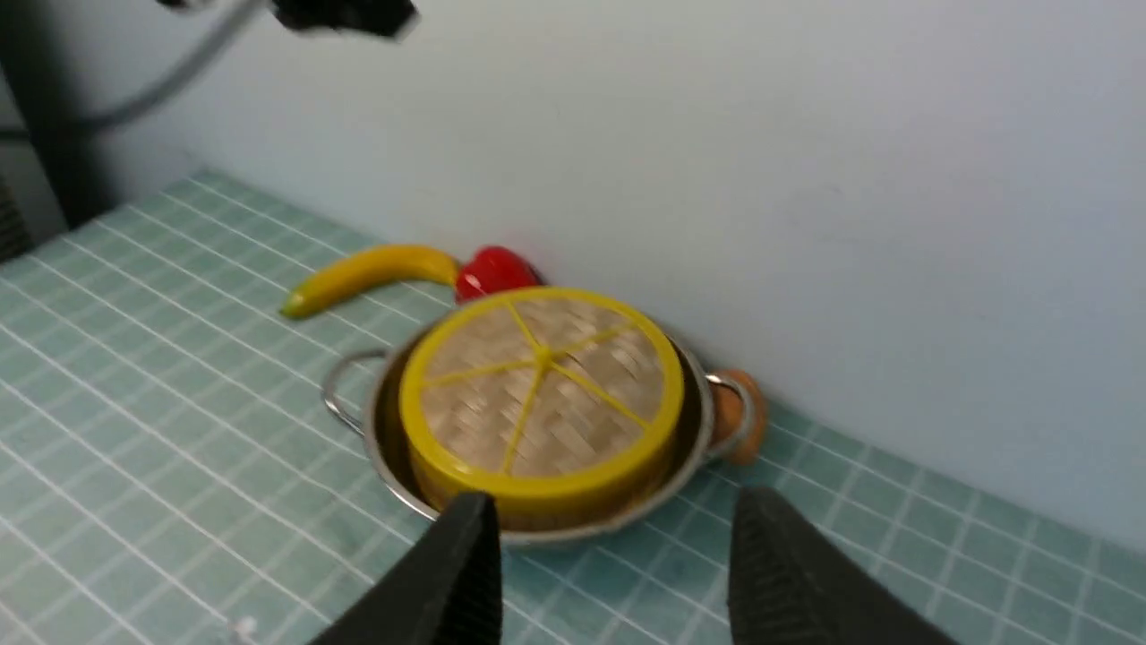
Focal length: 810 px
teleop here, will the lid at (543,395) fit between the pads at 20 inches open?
Yes

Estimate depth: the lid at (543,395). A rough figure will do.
59 centimeters

